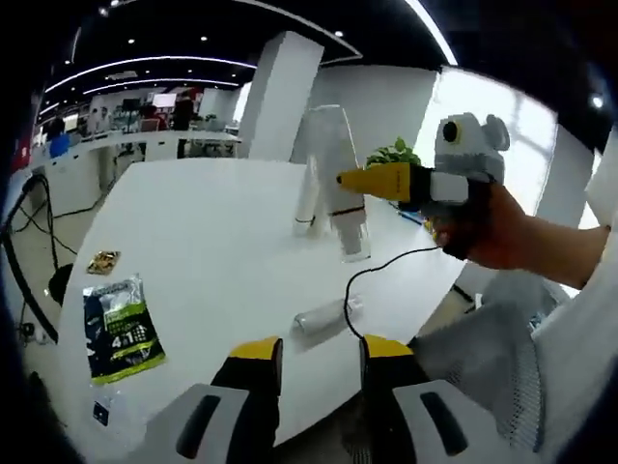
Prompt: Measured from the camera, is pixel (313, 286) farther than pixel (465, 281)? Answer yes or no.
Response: no

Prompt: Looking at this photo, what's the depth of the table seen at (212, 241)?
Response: approximately 35 cm

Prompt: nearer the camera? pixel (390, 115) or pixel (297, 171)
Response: pixel (297, 171)

